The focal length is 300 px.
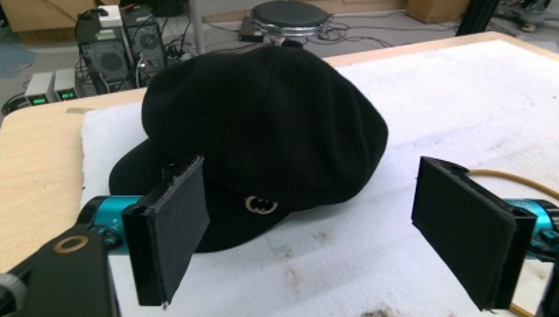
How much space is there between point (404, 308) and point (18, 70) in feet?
7.187

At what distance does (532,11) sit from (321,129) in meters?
3.857

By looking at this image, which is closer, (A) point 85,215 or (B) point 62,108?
(A) point 85,215

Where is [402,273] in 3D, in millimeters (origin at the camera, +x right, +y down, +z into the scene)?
(95, 88, 225)

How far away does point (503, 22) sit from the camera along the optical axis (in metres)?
2.882

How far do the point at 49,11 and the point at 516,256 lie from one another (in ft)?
7.961

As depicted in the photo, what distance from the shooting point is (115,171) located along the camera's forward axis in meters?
0.278

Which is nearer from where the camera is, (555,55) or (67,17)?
(555,55)

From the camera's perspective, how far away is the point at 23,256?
231 mm

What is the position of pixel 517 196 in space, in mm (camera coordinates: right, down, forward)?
(238, 37, 291)

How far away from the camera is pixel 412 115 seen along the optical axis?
1.272 ft

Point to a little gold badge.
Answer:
(261, 204)

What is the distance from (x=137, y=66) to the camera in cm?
136.6

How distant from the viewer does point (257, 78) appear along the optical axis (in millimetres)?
209

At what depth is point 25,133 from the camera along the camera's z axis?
0.339 metres

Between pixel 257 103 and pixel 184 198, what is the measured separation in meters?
0.129

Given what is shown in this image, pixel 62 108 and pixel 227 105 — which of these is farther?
pixel 62 108

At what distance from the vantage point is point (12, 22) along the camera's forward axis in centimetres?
176.9
